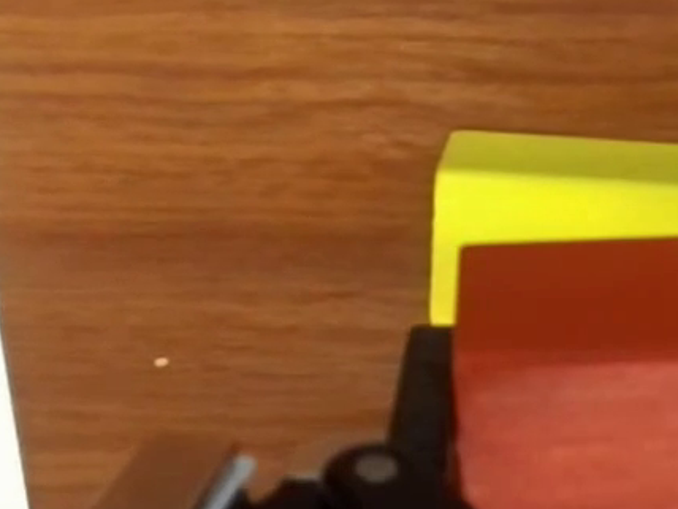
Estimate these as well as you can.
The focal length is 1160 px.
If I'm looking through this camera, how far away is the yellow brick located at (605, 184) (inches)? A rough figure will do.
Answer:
Roughly 7 in from the viewpoint.
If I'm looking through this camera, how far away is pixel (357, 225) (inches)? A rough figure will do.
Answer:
Roughly 9 in from the viewpoint.
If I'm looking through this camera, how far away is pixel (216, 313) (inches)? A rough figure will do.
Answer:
Roughly 9 in from the viewpoint.
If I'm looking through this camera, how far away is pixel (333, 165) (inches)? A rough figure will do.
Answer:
Roughly 9 in from the viewpoint.
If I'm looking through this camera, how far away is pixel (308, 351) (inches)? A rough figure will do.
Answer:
Roughly 9 in from the viewpoint.
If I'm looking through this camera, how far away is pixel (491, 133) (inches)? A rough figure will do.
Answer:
Roughly 8 in from the viewpoint.
